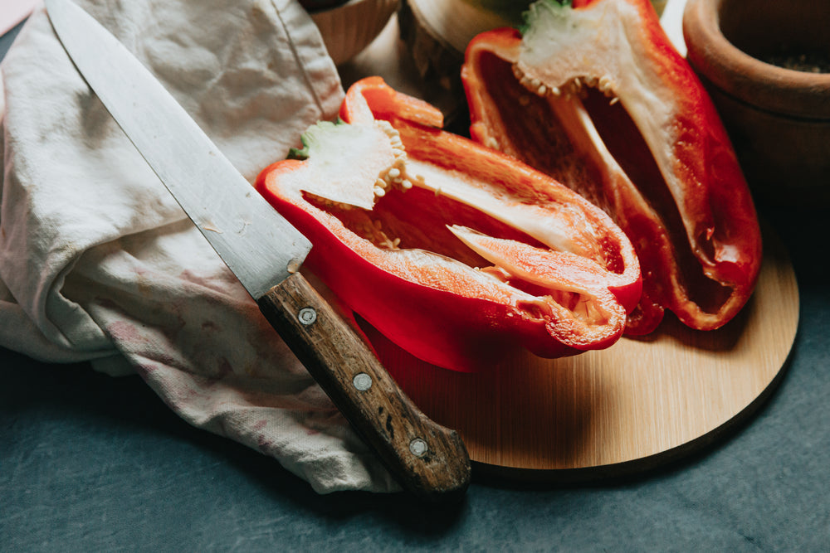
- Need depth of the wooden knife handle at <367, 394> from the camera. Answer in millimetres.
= 338
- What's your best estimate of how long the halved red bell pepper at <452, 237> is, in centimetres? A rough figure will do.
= 14
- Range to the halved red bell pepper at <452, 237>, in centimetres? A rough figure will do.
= 39
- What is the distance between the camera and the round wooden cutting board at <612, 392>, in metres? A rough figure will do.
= 0.37
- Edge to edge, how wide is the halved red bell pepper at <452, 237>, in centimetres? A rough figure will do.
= 8
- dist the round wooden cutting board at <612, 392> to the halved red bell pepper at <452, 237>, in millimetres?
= 86
